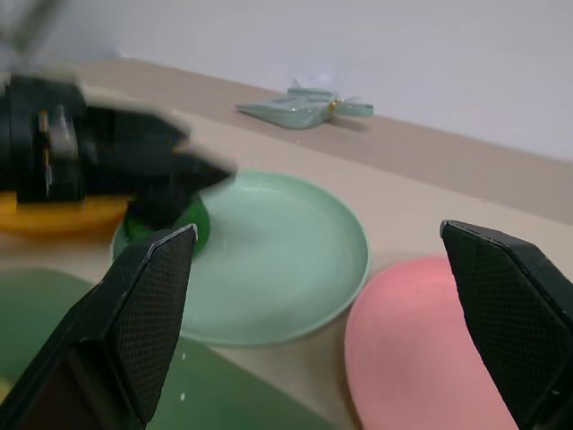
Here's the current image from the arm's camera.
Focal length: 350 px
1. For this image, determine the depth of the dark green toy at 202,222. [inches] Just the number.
10.7
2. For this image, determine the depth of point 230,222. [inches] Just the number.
12.3
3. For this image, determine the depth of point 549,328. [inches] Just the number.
2.4
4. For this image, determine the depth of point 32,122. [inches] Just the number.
5.9
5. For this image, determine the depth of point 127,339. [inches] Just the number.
2.4
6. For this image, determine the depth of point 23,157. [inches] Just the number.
5.8
